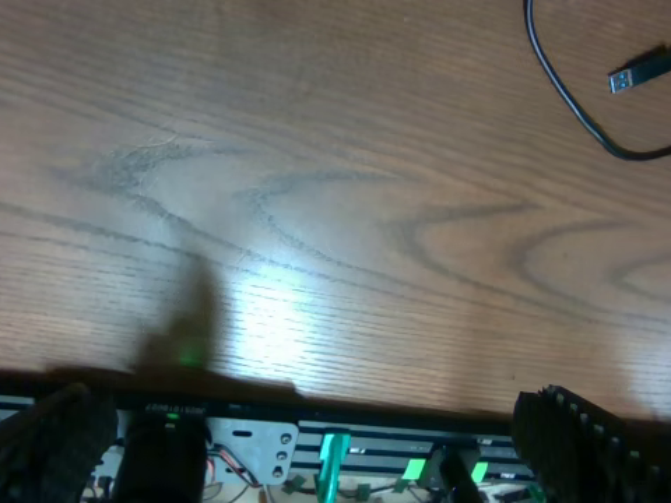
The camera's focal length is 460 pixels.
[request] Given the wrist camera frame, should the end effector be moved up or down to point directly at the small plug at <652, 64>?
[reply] Up
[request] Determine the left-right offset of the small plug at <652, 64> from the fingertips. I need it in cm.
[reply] Right by 22.8cm
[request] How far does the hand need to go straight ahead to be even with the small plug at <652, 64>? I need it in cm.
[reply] Approx. 26.0cm
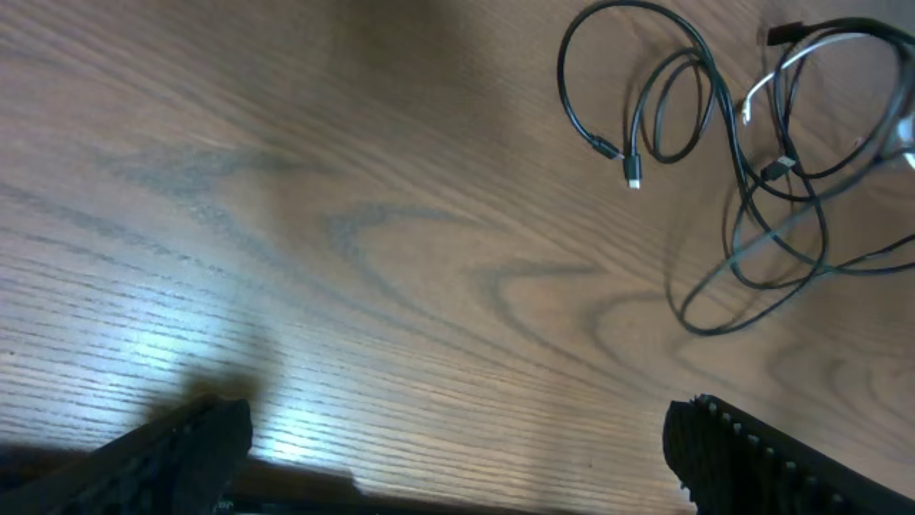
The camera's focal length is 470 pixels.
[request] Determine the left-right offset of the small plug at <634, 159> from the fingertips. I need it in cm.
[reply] Right by 13.8cm
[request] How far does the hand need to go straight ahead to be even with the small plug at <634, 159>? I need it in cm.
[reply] Approx. 29.5cm
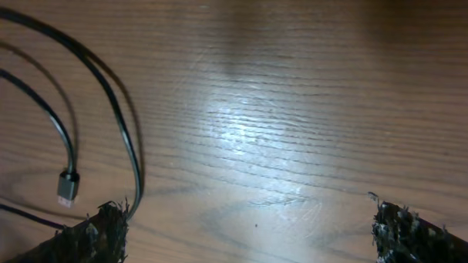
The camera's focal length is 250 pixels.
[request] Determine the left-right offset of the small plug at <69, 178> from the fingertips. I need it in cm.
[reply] Left by 15.3cm
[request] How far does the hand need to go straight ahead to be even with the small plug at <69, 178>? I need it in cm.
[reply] Approx. 10.9cm
